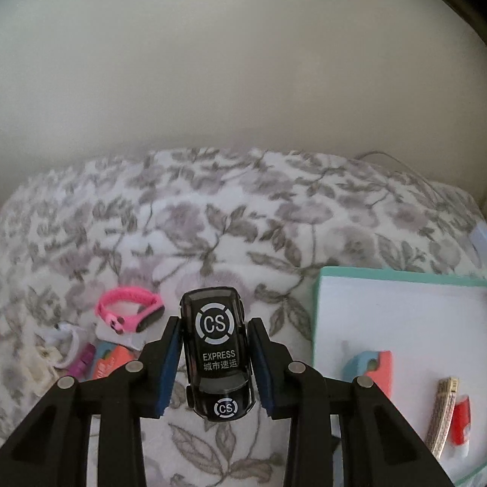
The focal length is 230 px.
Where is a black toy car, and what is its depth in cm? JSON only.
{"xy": [216, 351], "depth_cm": 9.8}
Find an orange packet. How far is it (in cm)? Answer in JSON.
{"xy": [112, 360], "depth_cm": 18.0}
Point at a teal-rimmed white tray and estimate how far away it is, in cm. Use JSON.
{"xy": [401, 275], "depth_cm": 16.9}
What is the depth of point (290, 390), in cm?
6.9
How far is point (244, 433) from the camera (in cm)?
14.7
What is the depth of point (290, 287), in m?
0.208
